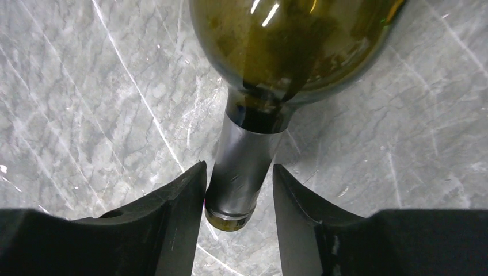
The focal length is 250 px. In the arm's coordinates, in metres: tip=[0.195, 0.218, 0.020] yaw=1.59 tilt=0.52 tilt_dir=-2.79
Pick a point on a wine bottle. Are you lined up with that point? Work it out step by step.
Wine bottle: at (290, 49)
Spot straight below the gripper: (238, 168)
Gap right in the image ≈ 0.028 m
Gap up in the image ≈ 0.068 m
Image right, in the arm's axes = (cos(yaw), sin(yaw)) = (cos(1.59), sin(1.59)) = (-0.019, 1.000)
Image up, in the arm's axes = (-sin(yaw), cos(yaw)) = (-1.000, -0.019)
Move = gap right × image right + gap up × image up = 0.028 × (-0.019, 1.000) + 0.068 × (-1.000, -0.019) = (-0.069, 0.027) m
Target = tip + move = (0.195, 0.218) + (-0.069, 0.027) = (0.126, 0.245) m
Distance to move = √((-0.069)² + 0.027²) = 0.074 m
Lined up (within 0.02 m)? 0.074 ≥ 0.02, so no
